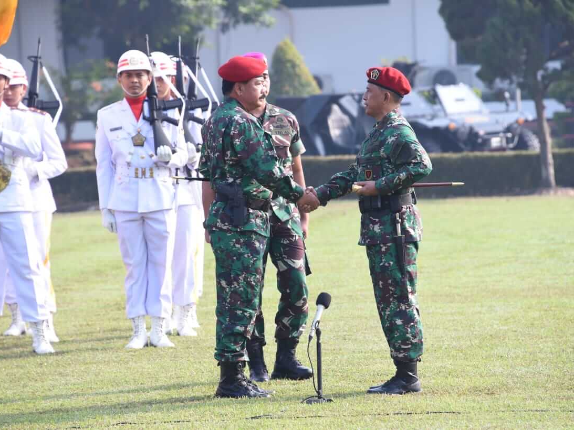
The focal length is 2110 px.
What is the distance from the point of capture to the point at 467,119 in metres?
58.2

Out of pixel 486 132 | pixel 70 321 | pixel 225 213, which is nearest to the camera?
pixel 225 213

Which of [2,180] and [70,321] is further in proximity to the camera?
[70,321]

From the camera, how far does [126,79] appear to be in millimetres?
17332

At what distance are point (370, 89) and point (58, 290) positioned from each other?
1313 centimetres

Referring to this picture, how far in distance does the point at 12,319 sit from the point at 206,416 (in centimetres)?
855

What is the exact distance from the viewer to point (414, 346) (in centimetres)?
1295

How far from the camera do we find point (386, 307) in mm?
13053

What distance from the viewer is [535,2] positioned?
5167cm

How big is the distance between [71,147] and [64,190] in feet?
48.2

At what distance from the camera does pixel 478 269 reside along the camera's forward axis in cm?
2560

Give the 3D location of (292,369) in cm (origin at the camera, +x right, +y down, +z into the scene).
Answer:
(4, 105, 1430)

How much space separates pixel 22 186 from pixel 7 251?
55 cm

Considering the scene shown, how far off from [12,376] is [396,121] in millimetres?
3863

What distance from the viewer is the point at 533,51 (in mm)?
51983

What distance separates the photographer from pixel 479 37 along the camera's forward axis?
55.0 m

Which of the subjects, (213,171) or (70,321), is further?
(70,321)

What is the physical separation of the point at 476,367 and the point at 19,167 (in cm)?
464

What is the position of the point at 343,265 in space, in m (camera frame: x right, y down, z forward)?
(0.73, 0.66, 27.37)

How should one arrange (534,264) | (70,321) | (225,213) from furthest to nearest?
(534,264)
(70,321)
(225,213)

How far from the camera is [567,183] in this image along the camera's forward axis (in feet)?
176

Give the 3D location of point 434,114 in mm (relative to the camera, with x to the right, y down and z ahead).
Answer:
(4125, -2826, 58895)

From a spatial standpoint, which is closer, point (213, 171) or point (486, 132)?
point (213, 171)
